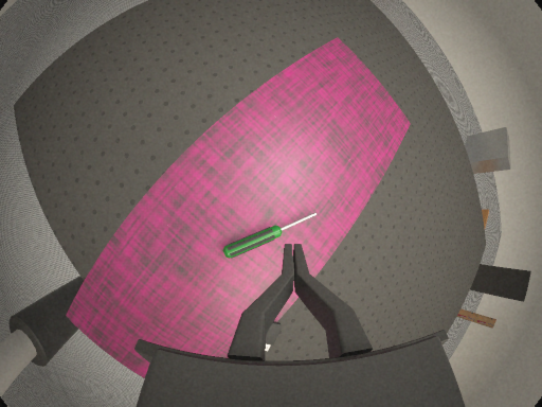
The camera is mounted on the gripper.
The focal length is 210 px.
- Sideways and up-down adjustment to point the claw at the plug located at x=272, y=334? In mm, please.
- Left: 11mm / down: 154mm.
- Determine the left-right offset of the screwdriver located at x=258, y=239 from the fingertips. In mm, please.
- Left: 27mm.
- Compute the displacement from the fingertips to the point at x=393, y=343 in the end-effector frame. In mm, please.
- Right: 229mm / down: 301mm / forward: 43mm.
